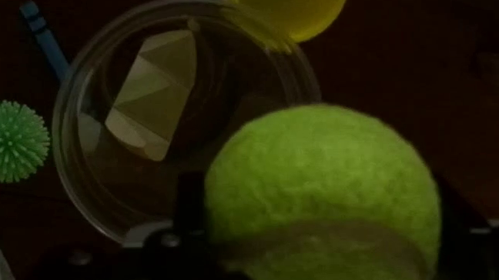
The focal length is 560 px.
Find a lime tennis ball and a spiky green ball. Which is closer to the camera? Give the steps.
Lime tennis ball: pixel (322, 198), depth ≈ 12.9 cm
Spiky green ball: pixel (7, 136), depth ≈ 27.1 cm
Compare the depths: 12.9 < 27.1
Answer: lime tennis ball
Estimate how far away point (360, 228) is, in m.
0.128
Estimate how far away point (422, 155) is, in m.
0.351
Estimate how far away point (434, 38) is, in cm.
32.8
